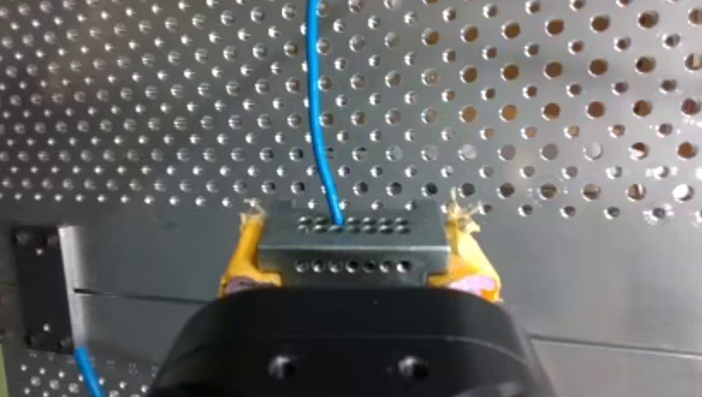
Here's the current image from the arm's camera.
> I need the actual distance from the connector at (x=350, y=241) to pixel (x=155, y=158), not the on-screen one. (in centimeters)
Estimated: 26.6cm.
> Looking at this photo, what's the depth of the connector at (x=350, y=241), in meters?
0.112m or so.
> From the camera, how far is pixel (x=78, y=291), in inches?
Somewhere near 15.2in.
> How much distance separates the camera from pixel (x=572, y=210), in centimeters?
Its depth is about 26.5cm.
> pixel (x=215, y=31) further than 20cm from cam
yes
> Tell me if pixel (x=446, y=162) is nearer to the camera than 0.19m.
no
